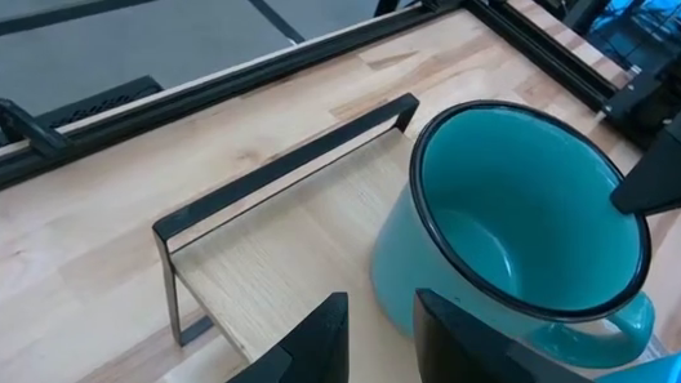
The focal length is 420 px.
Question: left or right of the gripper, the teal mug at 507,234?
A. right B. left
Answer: A

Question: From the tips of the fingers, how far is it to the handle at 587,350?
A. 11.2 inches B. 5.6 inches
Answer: B

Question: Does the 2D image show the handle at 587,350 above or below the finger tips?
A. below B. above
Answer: A

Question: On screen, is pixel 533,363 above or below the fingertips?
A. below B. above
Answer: A

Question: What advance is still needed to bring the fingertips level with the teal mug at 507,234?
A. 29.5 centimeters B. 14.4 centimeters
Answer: B

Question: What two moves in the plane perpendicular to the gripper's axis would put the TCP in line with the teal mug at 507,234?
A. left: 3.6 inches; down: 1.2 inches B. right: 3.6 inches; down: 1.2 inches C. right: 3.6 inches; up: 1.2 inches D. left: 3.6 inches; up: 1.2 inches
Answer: B

